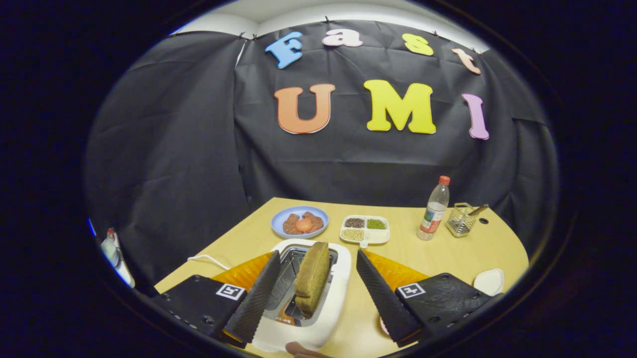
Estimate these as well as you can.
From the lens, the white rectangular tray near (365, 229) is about 49.6 cm away.
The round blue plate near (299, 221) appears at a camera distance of 53.1 cm.
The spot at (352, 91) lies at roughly 64.8 cm from the camera.
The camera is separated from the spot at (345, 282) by 15.0 cm.
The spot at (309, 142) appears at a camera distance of 76.1 cm.
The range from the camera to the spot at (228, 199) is 75.9 cm.
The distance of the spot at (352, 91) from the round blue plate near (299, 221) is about 70.3 cm.
